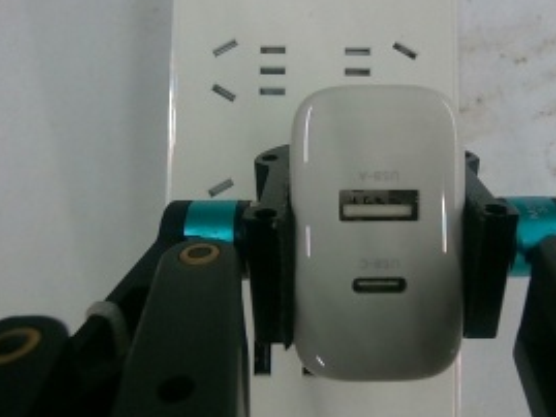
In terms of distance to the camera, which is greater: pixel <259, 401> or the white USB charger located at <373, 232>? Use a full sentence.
When pixel <259, 401> and the white USB charger located at <373, 232> are compared by camera distance, the farther is pixel <259, 401>.
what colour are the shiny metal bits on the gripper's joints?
teal blue
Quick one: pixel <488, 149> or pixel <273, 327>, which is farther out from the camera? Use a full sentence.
As for pixel <273, 327> and pixel <488, 149>, the farther away is pixel <488, 149>.
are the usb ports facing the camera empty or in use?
empty
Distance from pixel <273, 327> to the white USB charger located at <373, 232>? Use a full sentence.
As the crow flies, the white USB charger located at <373, 232> to pixel <273, 327> is 2.7 cm.
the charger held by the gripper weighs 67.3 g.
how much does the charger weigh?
the charger weighs 67.3 g.
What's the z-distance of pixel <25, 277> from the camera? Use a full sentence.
Pixel <25, 277> lies at roughly 16.8 cm from the camera.
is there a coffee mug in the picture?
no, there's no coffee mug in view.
